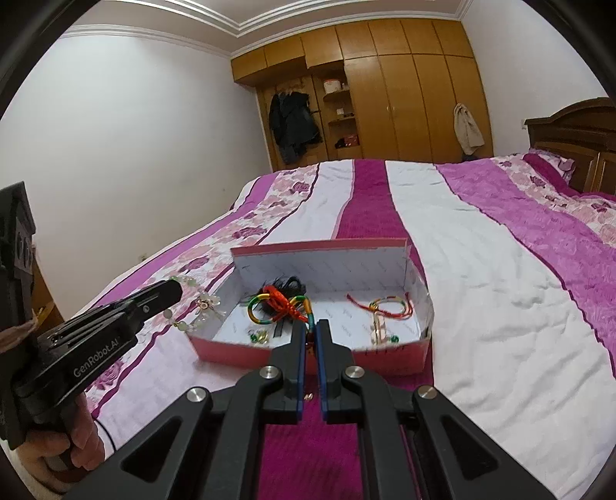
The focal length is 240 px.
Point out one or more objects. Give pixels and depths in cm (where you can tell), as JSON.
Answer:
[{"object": "pale hair clip", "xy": [379, 327], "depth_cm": 27.3}, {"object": "open pink box", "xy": [385, 360], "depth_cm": 19.6}, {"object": "red cord bracelet", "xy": [389, 306]}, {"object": "bed", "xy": [481, 269], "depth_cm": 31.4}, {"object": "multicoloured cord bracelet", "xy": [281, 306]}]

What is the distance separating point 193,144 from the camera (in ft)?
6.098

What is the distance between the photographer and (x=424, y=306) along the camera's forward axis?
0.813ft

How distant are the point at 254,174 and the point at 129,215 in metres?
1.831

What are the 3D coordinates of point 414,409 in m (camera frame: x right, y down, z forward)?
(0.034, 0.046, 0.060)

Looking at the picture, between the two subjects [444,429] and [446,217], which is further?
[446,217]

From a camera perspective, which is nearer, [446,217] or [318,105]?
[446,217]

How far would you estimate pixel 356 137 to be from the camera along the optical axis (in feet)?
8.106

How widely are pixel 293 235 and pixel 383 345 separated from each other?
1.537ft

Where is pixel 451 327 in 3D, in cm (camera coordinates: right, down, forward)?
(17.2, 7.2, 23.9)

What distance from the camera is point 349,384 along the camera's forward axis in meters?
0.073

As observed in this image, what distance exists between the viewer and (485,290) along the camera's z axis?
0.890ft

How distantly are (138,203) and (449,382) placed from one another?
1.962m

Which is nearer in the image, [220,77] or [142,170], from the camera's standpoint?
[142,170]

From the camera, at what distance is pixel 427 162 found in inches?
85.21

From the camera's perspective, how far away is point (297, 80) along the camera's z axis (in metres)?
2.513

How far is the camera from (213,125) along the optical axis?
2.066m

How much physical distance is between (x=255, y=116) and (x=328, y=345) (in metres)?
3.533
